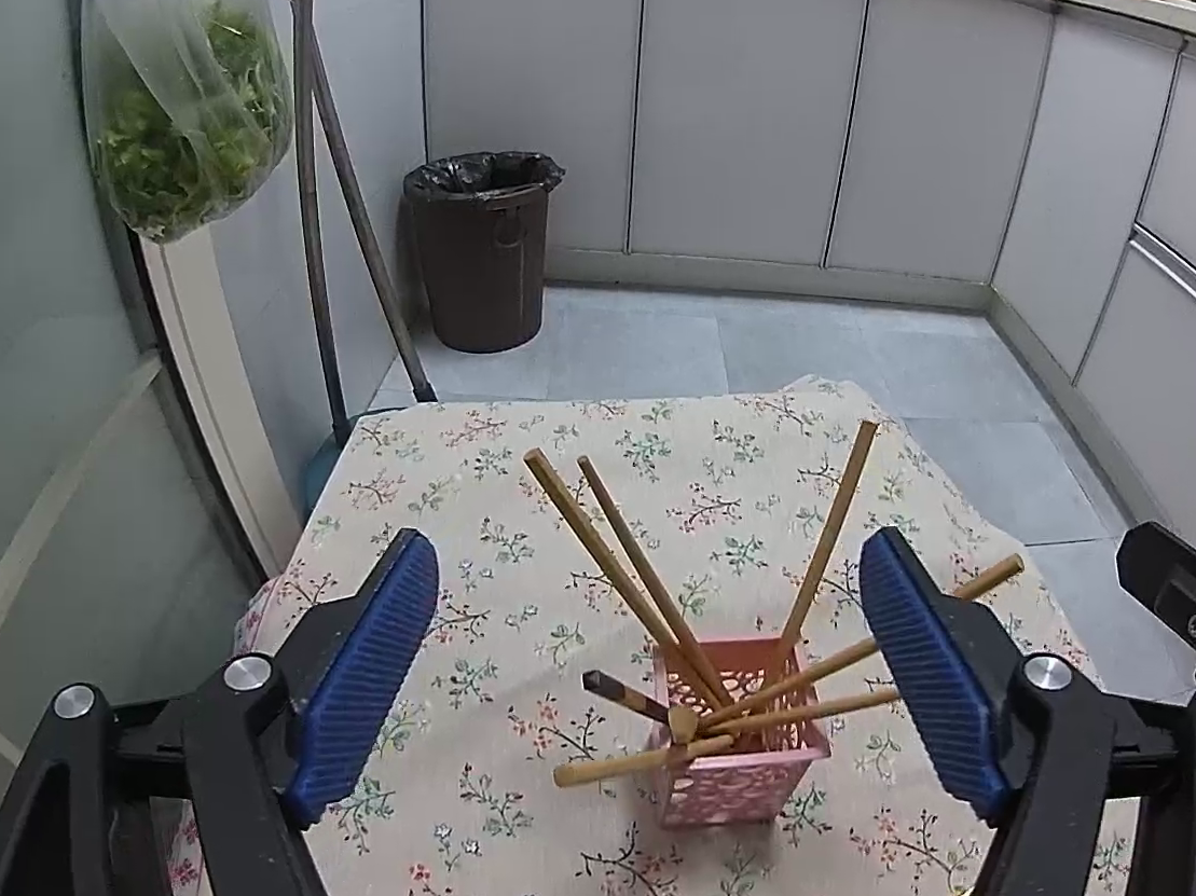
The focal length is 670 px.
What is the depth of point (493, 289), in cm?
108.9
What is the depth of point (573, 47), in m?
1.082
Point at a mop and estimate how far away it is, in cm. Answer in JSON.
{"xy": [307, 150], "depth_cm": 57.1}
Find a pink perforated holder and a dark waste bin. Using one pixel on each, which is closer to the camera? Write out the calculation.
Pink perforated holder: at (740, 728), depth ≈ 30.0 cm
Dark waste bin: at (481, 253), depth ≈ 104.2 cm
Compare the depths: 30.0 < 104.2
Answer: pink perforated holder
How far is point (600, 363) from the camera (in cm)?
116.5
